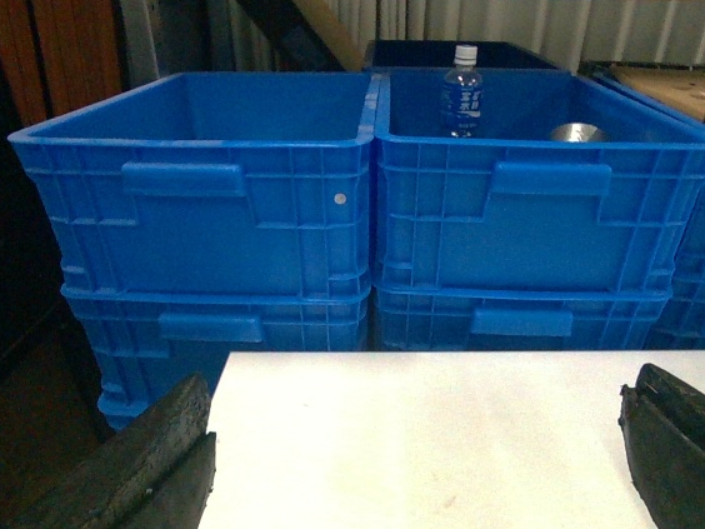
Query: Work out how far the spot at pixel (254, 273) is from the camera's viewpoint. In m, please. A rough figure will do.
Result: 0.48
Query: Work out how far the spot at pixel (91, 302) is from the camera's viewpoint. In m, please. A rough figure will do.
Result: 0.51
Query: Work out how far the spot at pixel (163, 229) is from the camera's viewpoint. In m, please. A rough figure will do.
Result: 0.47
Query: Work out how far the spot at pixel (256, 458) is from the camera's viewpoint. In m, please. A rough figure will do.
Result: 0.40
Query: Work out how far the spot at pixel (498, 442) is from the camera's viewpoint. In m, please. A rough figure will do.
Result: 0.40
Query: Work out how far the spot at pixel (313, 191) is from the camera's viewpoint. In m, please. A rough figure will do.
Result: 0.44
